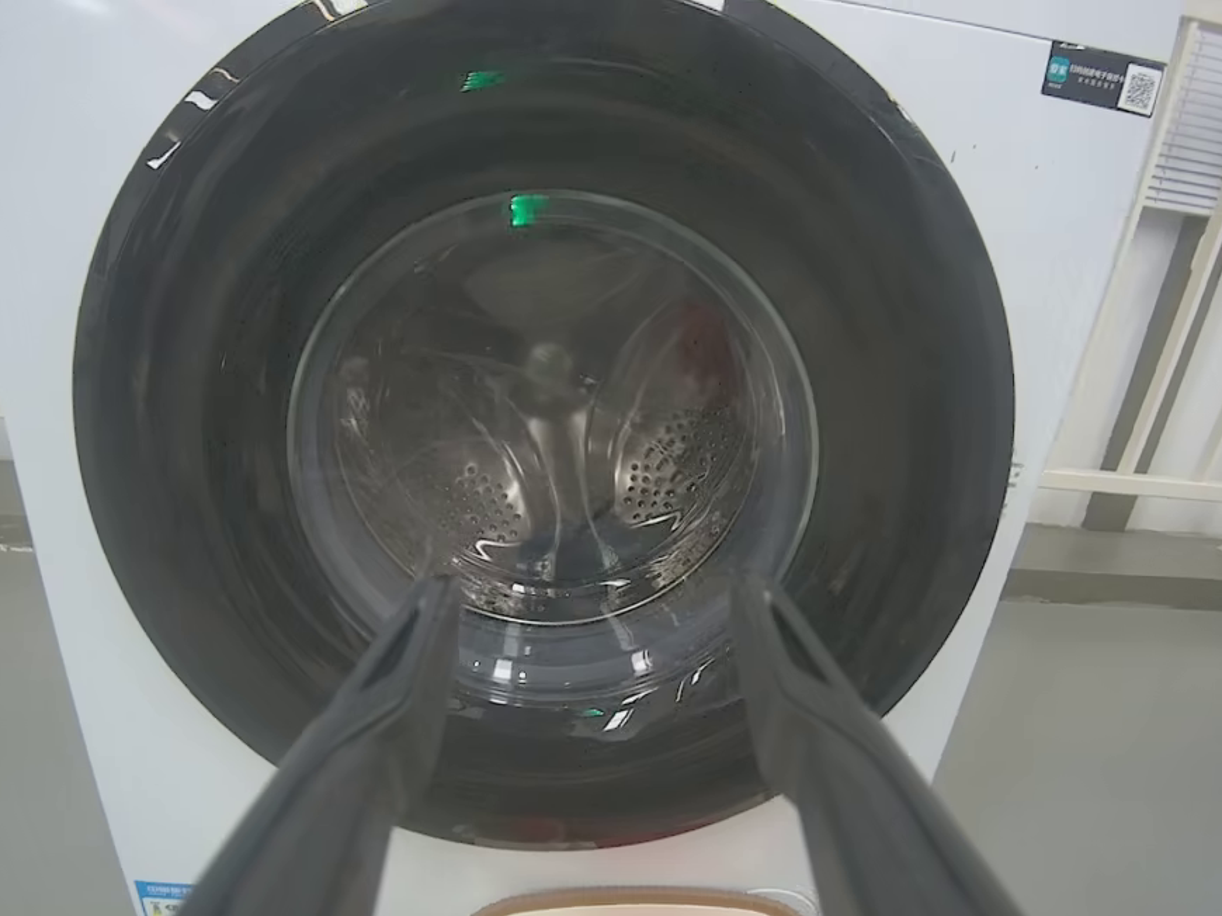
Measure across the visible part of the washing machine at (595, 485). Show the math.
Real span ≈ 57.4 cm
Edges: (21, 485), (1034, 485)
Span in pixels = 1034 - 21 = 1013 px
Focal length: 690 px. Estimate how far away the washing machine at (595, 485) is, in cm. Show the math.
Distance = focal length · real span / span in pixels = 690 · 57.4 / 1013 = 39.1 cm
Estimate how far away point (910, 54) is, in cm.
32.2
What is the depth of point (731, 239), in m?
0.328
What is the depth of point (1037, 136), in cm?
33.8
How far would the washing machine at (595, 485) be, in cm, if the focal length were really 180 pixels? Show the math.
Distance = focal length · real span / span in pixels = 180 · 57.4 / 1013 = 10.2 cm
